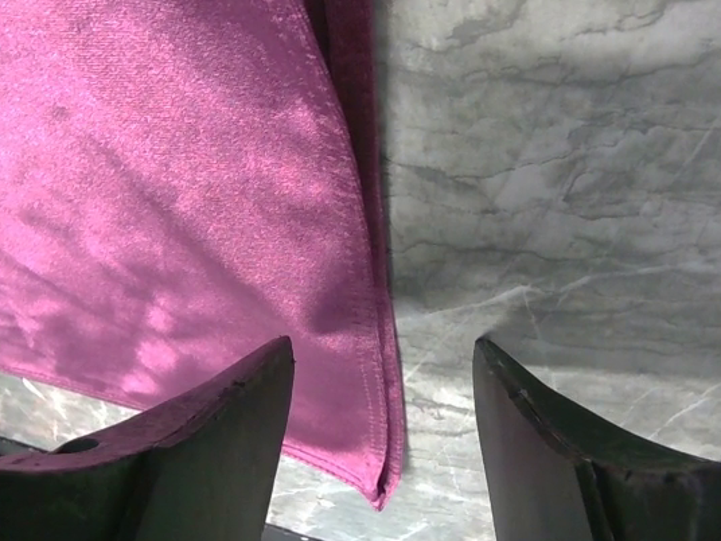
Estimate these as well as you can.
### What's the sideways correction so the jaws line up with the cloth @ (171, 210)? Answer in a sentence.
I need to move sideways to line up with the cloth, and the move is 2.2 inches left.

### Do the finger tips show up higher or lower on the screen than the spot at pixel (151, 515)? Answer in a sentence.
In the picture, the finger tips appear higher than the spot at pixel (151, 515).

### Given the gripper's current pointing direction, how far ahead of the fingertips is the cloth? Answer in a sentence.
Ignoring sideways offset, the cloth is ahead of the fingertips along the tool axis by 1.0 inches.

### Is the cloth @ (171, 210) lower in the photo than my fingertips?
No.

